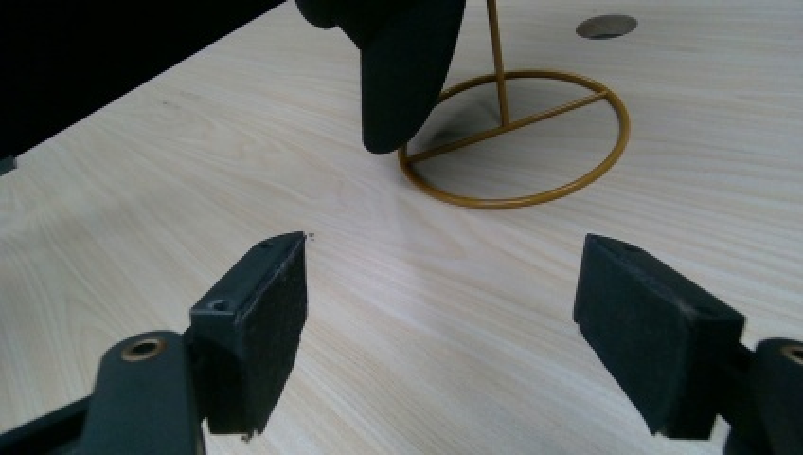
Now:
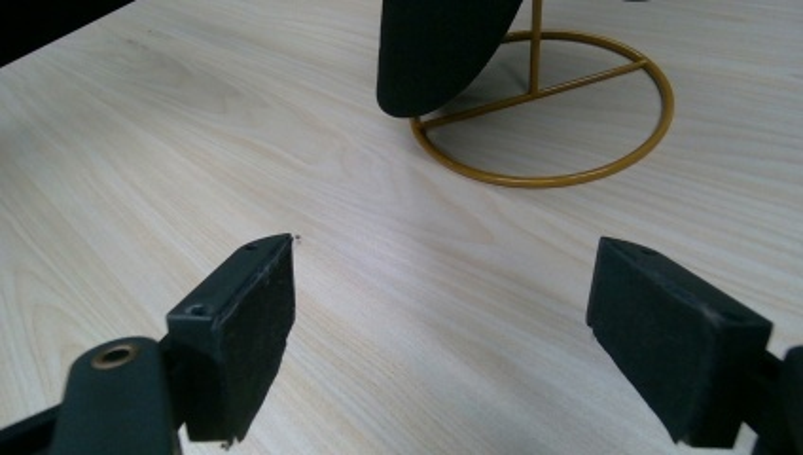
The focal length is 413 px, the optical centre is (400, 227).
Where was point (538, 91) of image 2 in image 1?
[511, 124]
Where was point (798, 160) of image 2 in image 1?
[737, 171]
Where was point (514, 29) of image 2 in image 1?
[493, 71]
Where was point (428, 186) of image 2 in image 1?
[412, 212]
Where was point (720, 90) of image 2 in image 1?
[672, 113]
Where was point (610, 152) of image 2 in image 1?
[571, 173]
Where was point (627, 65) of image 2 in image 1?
[591, 95]
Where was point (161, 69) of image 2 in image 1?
[190, 124]
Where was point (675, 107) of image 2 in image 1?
[631, 130]
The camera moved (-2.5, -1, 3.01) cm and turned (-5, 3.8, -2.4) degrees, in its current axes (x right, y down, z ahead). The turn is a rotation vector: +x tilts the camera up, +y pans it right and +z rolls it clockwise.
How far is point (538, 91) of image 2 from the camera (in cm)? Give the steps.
Match in image 1: (511, 124)
Lens distortion: small
Corrected for the turn = (511, 124) rotated by (5, -3.8, 2.4) degrees = (490, 91)
Parallax in x = 490 - 538 = -48 px
Pixels from centre = 490 - 400 = 90 px
Depth = (focal length * move right - pixels from centre * move ahead) / parallax = (413 * (-2.5) - 90 * 3.01) / (-48) = (-1032.5 - 270.9) / (-48) = -1303.4 / (-48) = 27.2 cm
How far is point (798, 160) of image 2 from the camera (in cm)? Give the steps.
Match in image 1: (737, 171)
Lens distortion: small
Corrected for the turn = (737, 171) rotated by (5, -3.8, 2.4) degrees = (701, 151)
Parallax in x = 701 - 798 = -97 px
Pixels from centre = 701 - 400 = 301 px
Depth = (focal length * move right - pixels from centre * move ahead) / parallax = (413 * (-2.5) - 301 * 3.01) / (-97) = (-1032.5 - 906.01) / (-97) = -1938.51 / (-97) = 20.0 cm
